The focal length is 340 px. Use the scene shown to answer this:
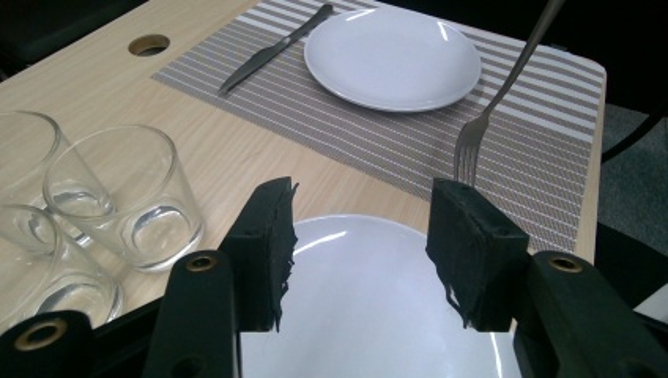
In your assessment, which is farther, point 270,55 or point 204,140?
point 270,55

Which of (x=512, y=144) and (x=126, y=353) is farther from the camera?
(x=512, y=144)

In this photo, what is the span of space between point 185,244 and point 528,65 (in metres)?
0.43

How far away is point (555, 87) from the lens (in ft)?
1.29

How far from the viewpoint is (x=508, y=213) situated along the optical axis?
29.0cm

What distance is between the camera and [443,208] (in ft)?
0.31

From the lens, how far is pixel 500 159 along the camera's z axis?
32.5 centimetres

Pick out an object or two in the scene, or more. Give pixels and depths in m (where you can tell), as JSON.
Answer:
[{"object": "placemat", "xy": [355, 118], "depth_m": 0.354}, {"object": "fork", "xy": [479, 118]}, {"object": "small plate", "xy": [393, 59], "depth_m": 0.407}]

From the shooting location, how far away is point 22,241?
20.8 centimetres

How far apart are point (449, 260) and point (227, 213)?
0.742 ft

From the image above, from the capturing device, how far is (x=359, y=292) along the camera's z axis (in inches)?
9.58

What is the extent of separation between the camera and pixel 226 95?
371 millimetres

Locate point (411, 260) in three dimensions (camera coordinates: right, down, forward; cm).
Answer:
(5.7, 5.2, 24.9)

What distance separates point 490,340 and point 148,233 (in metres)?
0.22

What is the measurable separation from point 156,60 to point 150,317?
42.0 centimetres

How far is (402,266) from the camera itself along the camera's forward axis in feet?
0.82

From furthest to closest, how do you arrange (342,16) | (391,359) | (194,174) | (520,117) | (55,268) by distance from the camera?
(342,16) > (520,117) > (194,174) > (391,359) > (55,268)

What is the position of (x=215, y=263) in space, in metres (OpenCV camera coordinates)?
(-0.024, 0.015, 0.070)
